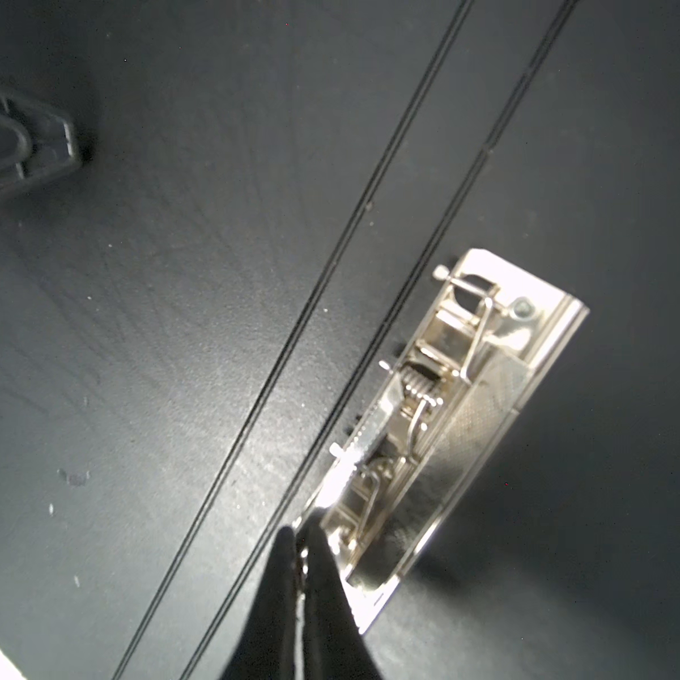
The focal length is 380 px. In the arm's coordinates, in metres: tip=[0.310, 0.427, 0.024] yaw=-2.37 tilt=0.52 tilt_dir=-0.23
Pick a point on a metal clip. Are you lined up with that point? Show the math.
Metal clip: at (456, 412)
Where the gripper would land: (312, 523)
Gap right in the picture ≈ 0.037 m
Gap up in the picture ≈ 0.032 m
Picture right, in the arm's axes = (cos(yaw), sin(yaw)) = (cos(-2.37), sin(-2.37)) = (-0.717, -0.697)
Picture up, in the arm's axes = (-sin(yaw), cos(yaw)) = (0.697, -0.717)
Move = gap right × picture right + gap up × picture up = 0.037 × (-0.717, -0.697) + 0.032 × (0.697, -0.717) = (-0.004, -0.049) m
Target = tip + move = (0.310, 0.427) + (-0.004, -0.049) = (0.306, 0.378) m
Length of the move = √((-0.004)² + (-0.049)²) = 0.049 m
Lined up (within 0.02 m)? 0.049 ≥ 0.02, so no
